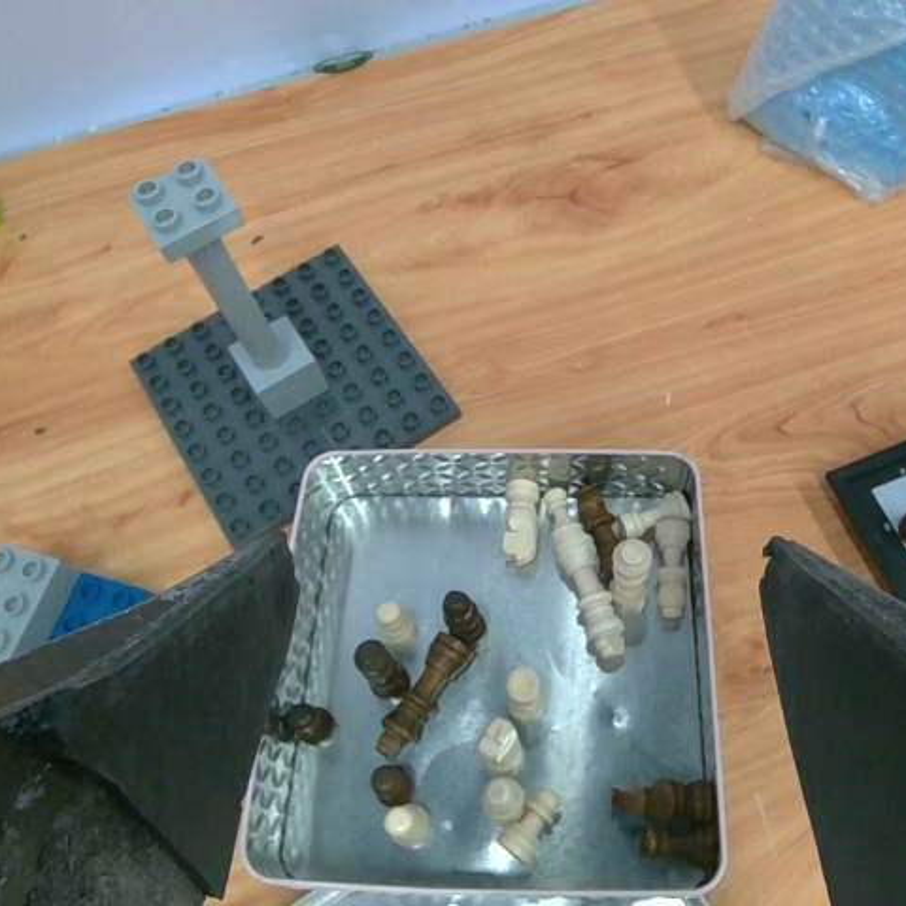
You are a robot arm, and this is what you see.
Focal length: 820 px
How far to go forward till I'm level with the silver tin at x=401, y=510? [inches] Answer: 5.8
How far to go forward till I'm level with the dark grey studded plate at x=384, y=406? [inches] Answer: 7.9
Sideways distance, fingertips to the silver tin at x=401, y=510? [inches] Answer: 2.5 to the left
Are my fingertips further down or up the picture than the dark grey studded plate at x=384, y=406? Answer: Down
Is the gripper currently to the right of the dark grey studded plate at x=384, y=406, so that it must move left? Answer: Yes
